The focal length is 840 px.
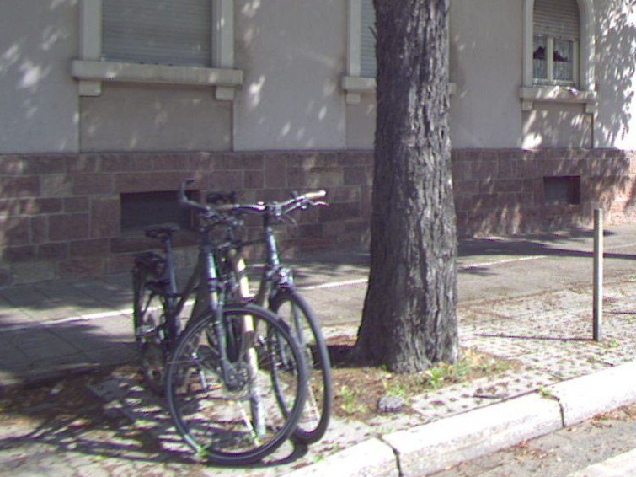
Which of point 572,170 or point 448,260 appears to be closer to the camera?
point 448,260

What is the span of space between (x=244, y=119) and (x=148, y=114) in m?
1.06

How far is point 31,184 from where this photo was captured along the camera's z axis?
7.93m

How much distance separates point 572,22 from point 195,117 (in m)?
6.27

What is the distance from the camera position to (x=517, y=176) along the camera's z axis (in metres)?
11.3

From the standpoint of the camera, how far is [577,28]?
1199 centimetres

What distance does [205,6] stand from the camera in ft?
28.9

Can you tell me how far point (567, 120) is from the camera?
1191cm

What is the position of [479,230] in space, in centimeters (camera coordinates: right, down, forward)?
(217, -10, 1103)

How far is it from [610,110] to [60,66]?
8151mm

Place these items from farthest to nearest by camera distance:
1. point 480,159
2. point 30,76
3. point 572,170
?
point 572,170, point 480,159, point 30,76

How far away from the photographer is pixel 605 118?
40.4 feet

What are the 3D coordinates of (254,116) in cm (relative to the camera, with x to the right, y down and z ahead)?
(-67, -127, 916)

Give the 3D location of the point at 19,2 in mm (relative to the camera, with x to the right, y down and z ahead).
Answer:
(-2666, -2064, 7761)

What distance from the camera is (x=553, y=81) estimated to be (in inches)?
468

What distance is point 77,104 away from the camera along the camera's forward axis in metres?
8.15

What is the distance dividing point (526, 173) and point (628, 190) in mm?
2378

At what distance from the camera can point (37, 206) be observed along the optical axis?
7983 mm

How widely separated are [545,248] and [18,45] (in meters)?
6.03

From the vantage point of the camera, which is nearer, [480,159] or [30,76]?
[30,76]

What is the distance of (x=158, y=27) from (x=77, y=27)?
0.84 metres

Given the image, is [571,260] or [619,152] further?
[619,152]

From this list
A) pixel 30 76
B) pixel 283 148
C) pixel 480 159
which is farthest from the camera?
pixel 480 159
